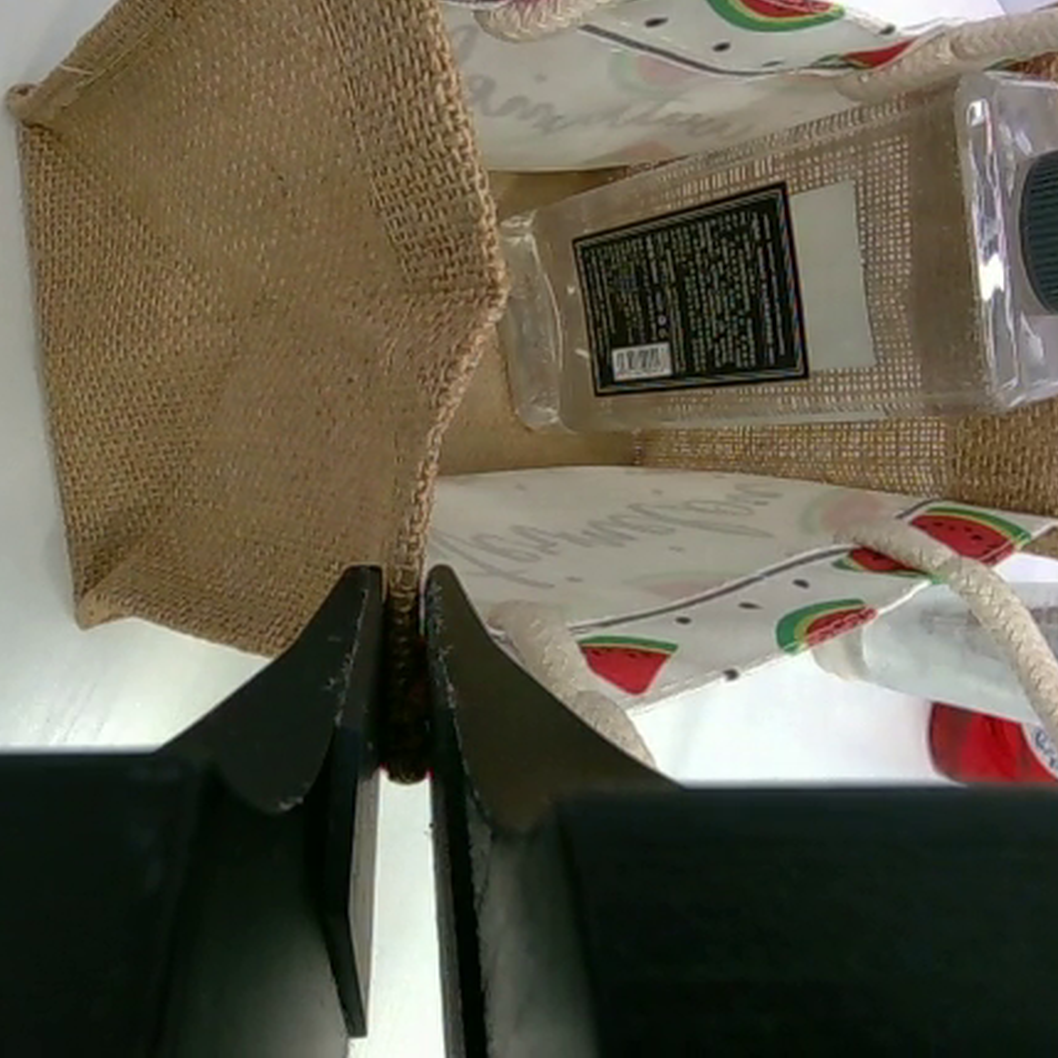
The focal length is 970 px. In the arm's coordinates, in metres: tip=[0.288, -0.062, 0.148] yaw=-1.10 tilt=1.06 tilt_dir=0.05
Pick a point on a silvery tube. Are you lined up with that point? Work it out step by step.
Silvery tube: pixel (935, 647)
Going straight down, the gripper lands at: (226, 573)
Error right in the image ≈ 0.332 m
Error up in the image ≈ -0.044 m
Image right, in the arm's axes = (cos(yaw), sin(yaw)) = (cos(-1.10), sin(-1.10)) = (0.454, -0.891)
Image up, in the arm's axes = (-sin(yaw), cos(yaw)) = (0.891, 0.454)
Move = error right × image right + error up × image up = 0.332 × (0.454, -0.891) + (-0.044) × (0.891, 0.454) = (0.112, -0.316) m
New position = tip + move = (0.288, -0.062) + (0.112, -0.316) = (0.400, -0.378) m
Length of the move = √(0.112² + (-0.316)²) = 0.335 m
Lined up (within 0.02 m)? 0.335 ≥ 0.02, so no
